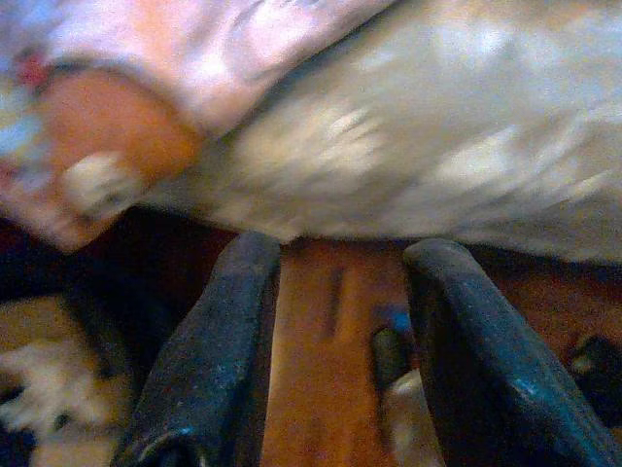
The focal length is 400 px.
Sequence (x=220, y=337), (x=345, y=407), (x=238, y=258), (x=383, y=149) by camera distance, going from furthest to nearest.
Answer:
(x=345, y=407) > (x=383, y=149) > (x=238, y=258) > (x=220, y=337)

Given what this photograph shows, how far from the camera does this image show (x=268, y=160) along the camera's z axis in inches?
12.66

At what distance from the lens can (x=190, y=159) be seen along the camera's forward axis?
0.956 feet

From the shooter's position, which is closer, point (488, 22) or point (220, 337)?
point (220, 337)

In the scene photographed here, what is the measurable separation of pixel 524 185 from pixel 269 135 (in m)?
0.202

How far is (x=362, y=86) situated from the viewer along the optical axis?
0.954 feet

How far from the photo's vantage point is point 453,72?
0.284 metres

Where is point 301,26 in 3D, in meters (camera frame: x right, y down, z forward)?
(-0.006, -0.140, 0.265)

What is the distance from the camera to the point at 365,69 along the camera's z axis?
289mm

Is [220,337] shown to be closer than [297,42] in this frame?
Yes

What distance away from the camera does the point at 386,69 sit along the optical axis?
0.944 ft

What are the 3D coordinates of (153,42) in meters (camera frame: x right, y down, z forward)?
(-0.111, -0.135, 0.276)

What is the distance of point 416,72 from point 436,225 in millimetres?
147

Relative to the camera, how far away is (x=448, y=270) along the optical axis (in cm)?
8.0

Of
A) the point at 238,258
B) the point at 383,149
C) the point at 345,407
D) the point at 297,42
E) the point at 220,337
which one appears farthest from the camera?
the point at 345,407

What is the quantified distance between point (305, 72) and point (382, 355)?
0.516 metres

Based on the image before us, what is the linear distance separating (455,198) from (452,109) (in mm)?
73

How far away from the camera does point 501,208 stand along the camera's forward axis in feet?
1.057

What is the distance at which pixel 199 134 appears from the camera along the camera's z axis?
281 millimetres

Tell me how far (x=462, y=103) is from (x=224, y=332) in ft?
0.918

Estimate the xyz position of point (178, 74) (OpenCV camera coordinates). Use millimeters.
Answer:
(-93, -111, 274)

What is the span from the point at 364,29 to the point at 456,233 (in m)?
0.208

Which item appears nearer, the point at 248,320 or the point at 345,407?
the point at 248,320
